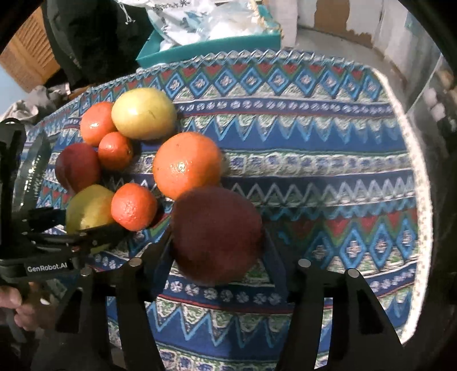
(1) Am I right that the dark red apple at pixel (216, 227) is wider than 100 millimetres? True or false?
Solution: false
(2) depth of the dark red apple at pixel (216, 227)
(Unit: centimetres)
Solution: 8.5 centimetres
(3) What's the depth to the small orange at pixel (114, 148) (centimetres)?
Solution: 17.0 centimetres
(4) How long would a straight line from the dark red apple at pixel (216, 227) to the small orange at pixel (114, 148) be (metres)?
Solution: 0.157 metres
